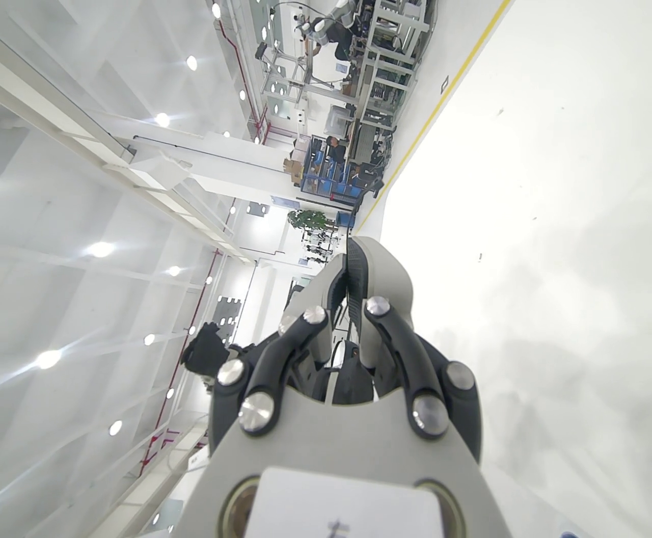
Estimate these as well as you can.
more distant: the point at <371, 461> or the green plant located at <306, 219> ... The green plant located at <306, 219>
